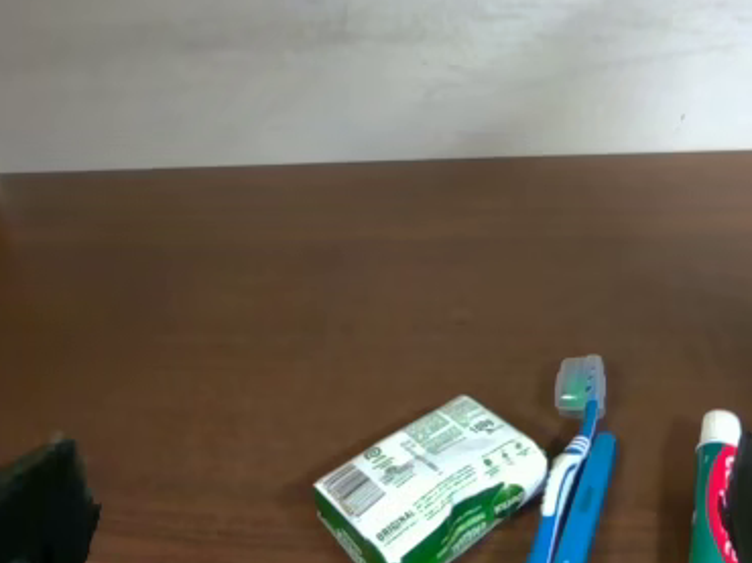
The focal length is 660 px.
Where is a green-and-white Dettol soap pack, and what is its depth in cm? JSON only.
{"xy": [423, 492], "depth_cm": 25.7}
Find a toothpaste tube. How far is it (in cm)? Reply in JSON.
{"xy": [718, 448], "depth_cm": 28.0}
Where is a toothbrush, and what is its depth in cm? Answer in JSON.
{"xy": [582, 379], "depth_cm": 33.0}
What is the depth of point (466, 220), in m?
0.526
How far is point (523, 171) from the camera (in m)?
0.594
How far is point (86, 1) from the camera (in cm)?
60.7
